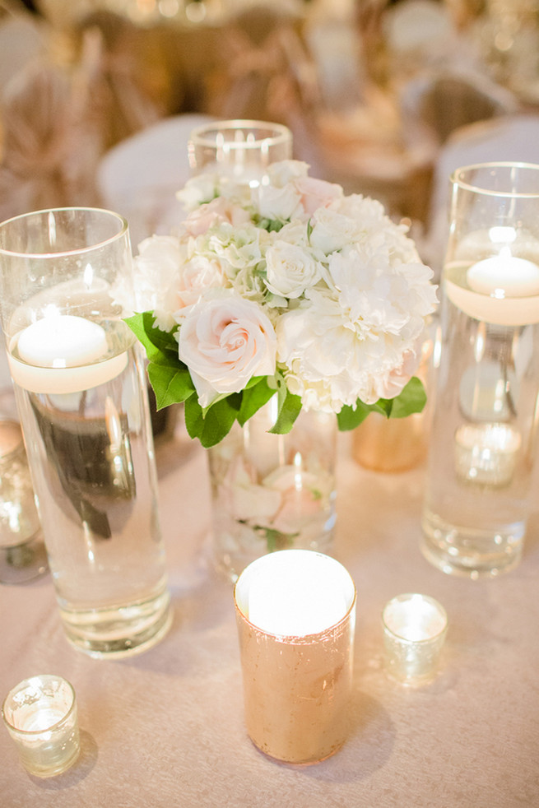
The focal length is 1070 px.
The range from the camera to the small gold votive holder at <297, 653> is 72.3 cm.
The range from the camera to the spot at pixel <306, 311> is 73.9 cm.
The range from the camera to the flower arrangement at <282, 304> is 75.1 cm.
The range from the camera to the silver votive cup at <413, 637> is 85.9 cm.
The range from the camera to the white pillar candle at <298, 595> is 81.3 cm.
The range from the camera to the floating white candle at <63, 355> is 77.8 cm.
